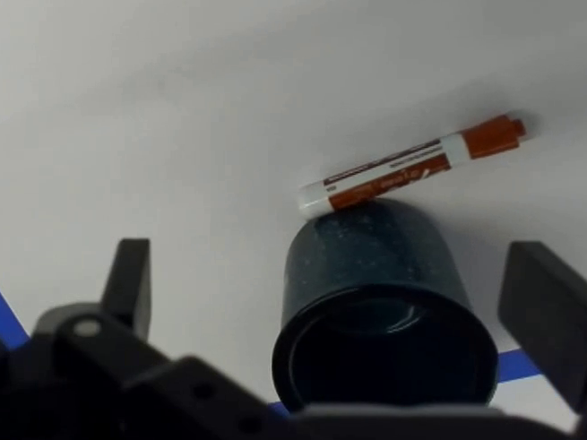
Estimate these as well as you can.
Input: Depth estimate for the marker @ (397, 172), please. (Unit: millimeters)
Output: 357 mm.
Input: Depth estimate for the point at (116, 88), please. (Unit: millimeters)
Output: 341 mm.
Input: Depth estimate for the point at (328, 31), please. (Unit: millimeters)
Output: 327 mm.
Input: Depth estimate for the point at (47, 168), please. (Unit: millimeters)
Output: 365 mm.
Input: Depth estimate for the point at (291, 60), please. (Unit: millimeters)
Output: 335 mm.
